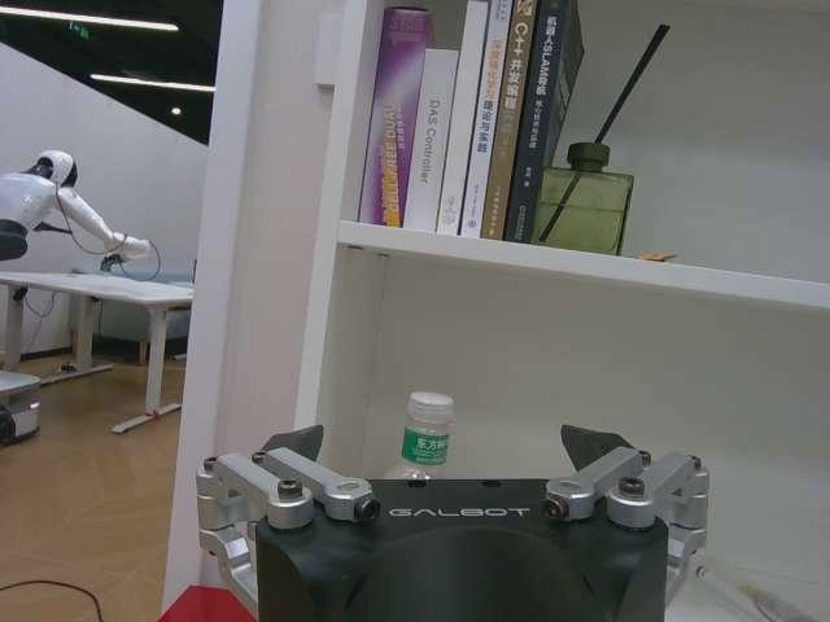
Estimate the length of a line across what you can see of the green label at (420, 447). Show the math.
True span ≈ 3.9 cm
Edge pixels: (403, 444), (447, 452)
Apparent span = sqrt((447 - 403)^2 + (452 - 444)^2) = 45 px
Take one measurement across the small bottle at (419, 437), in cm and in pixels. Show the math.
True span ≈ 4.0 cm
Edge pixels: (404, 433), (447, 446)
Apparent span = sqrt((447 - 404)^2 + (446 - 433)^2) = 45 px
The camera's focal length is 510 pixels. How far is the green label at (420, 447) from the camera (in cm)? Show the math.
Distance from the camera = focal length * true span / apparent span = 510 * 3.9 / 45 = 44.2 cm
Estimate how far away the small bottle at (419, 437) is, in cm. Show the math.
Distance from the camera = focal length * true span / apparent span = 510 * 4.0 / 45 = 45.3 cm
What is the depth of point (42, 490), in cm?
201.4
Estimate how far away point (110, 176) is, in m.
4.064
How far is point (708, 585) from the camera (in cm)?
57.0
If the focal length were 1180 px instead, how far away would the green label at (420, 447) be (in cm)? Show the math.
Distance from the camera = focal length * true span / apparent span = 1180 * 3.9 / 45 = 102.3 cm
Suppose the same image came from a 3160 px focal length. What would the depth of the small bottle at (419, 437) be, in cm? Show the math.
Distance from the camera = focal length * true span / apparent span = 3160 * 4.0 / 45 = 280.9 cm
